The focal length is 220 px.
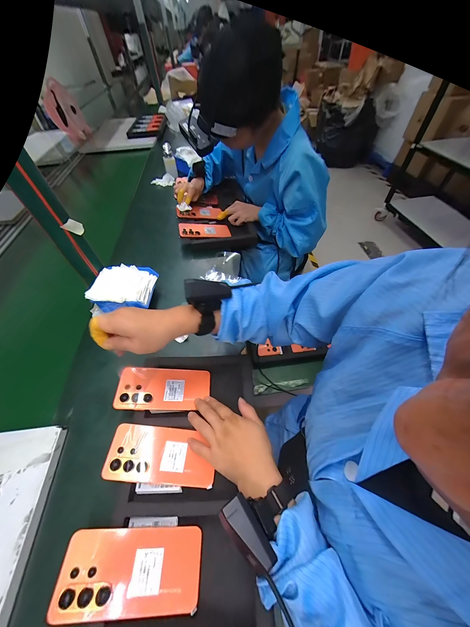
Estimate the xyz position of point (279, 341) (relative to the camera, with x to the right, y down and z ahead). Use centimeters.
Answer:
(8.2, 5.1, 40.2)

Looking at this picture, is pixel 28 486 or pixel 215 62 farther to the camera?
pixel 215 62

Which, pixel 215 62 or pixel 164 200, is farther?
pixel 164 200

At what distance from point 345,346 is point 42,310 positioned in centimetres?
93.4

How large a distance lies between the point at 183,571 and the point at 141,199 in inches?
41.15

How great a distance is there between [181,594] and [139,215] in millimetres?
917

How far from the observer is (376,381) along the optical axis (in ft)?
0.773

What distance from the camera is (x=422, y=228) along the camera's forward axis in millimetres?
1980

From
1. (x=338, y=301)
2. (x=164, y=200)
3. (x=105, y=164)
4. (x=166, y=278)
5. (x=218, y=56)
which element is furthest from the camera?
(x=105, y=164)

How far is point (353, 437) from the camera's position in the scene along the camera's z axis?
24.1cm

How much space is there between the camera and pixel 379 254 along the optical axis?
6.278 feet

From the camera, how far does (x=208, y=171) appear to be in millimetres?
816

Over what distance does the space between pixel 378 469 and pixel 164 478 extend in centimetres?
29.5

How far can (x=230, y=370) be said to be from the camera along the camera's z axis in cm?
44.5

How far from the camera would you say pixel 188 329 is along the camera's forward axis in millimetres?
333

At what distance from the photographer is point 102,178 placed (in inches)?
56.08

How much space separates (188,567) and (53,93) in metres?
1.700

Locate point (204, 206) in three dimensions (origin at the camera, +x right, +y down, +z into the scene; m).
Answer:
(-0.112, -0.391, 0.814)

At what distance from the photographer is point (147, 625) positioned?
24.9 cm

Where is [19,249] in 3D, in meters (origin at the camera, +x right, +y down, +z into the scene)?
(-0.654, -0.192, 0.665)

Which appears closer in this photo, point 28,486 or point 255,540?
point 255,540

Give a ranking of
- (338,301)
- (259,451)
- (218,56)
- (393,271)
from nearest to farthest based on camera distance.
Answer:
(393,271), (338,301), (259,451), (218,56)

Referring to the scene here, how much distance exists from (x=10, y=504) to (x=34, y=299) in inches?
24.54
